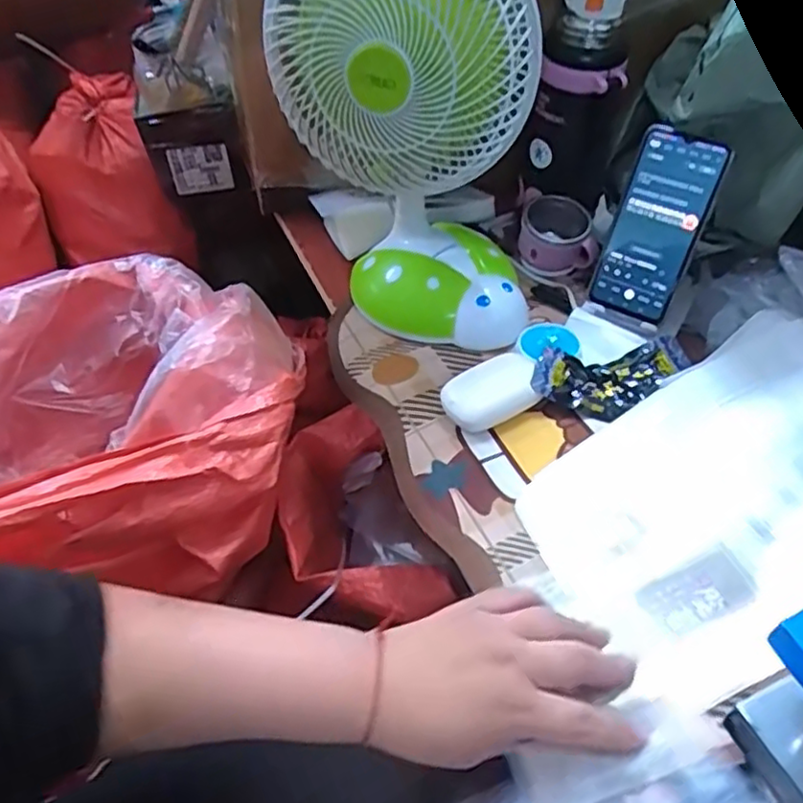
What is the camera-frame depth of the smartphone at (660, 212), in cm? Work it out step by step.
Opposite edges: (693, 136), (625, 317)
True span across the view ≈ 17.3 cm
Span in pixels = sqrt((693 - 625)^2 + (317 - 136)^2) = 193 px
Focal length ≈ 680 px
Distance = focal length * true span / span in pixels = 680 * 17.3 / 193 = 61.0 cm
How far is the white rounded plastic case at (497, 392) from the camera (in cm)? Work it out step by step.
Opposite edges: (443, 408), (534, 362)
True span across the view ≈ 8.8 cm
Span in pixels = sqrt((534 - 443)^2 + (408 - 362)^2) = 102 px
Distance = focal length * true span / span in pixels = 680 * 8.8 / 102 = 58.7 cm
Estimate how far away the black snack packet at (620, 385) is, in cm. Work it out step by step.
Opposite edges: (531, 382), (690, 365)
True span across the view ≈ 14.0 cm
Span in pixels = sqrt((690 - 531)^2 + (382 - 365)^2) = 160 px
Distance = focal length * true span / span in pixels = 680 * 14.0 / 160 = 59.5 cm
